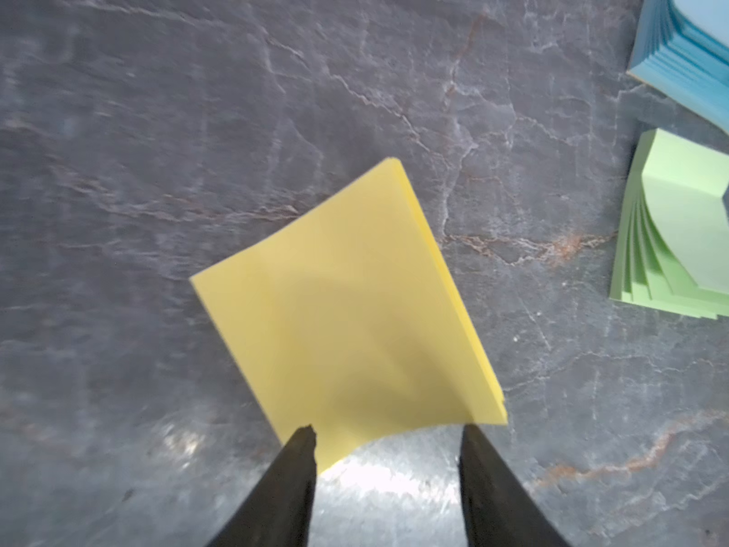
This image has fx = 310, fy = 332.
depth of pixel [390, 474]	12.5 centimeters
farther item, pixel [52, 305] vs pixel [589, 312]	pixel [589, 312]
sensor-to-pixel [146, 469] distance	10.9 centimeters
